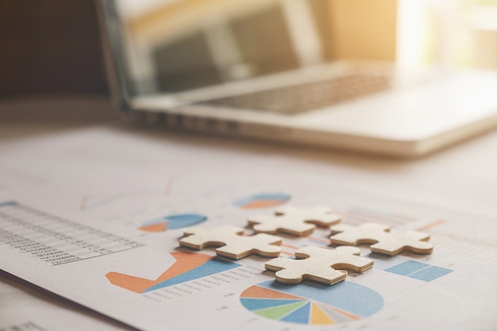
**Question:** Out of the spot at 152,59 and the spot at 136,254, which one is the farther away? Answer in a sentence.
**Answer:** Depth comparison of the spot at 152,59 and the spot at 136,254: the farther is the spot at 152,59.

**Question:** I wonder if the laptop keyboard at 306,94 is further away from the camera than the spot at 88,205. Write 1 for yes and 0 for no.
**Answer:** 1

**Question:** So how far away from us is the spot at 113,255 in this picture in cm? Answer in a sentence.
**Answer:** From the lens, the spot at 113,255 is about 65 centimetres away.

